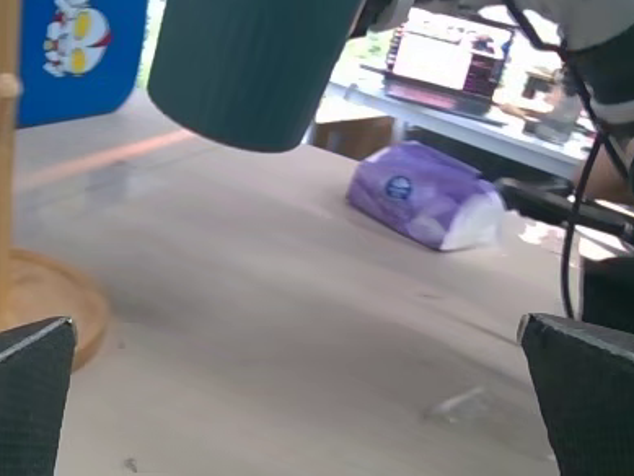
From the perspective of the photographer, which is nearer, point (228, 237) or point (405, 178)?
point (228, 237)

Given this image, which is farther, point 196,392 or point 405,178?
point 405,178

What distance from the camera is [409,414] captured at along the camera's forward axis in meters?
0.320

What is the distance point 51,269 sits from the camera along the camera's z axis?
0.335 m

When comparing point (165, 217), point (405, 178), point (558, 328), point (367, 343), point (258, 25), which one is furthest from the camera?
point (405, 178)

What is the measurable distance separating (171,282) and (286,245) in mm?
123

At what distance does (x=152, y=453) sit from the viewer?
0.803 ft

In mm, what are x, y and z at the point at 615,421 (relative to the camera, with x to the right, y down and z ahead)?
(35, 22, 78)

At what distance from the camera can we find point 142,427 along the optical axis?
0.845ft

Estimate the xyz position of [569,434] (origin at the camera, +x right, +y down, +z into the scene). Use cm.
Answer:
(3.4, 2.7, 8.9)

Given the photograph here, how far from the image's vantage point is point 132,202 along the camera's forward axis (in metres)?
0.476

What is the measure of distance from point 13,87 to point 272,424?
0.584ft

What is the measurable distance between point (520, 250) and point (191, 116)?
0.412 m

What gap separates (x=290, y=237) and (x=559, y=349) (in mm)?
408

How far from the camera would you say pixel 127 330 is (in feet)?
1.053

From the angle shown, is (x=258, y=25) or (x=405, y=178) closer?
(x=258, y=25)

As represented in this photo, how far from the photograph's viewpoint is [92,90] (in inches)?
24.22

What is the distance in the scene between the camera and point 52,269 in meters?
0.336

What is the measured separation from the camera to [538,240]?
653 mm

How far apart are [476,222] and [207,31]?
0.359 metres

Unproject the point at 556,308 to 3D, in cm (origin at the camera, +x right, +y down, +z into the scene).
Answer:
(17.8, 5.4, 50.4)

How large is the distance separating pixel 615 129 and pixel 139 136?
1.373 feet

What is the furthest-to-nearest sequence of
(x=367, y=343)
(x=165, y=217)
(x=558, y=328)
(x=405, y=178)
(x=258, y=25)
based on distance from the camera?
1. (x=405, y=178)
2. (x=165, y=217)
3. (x=367, y=343)
4. (x=258, y=25)
5. (x=558, y=328)
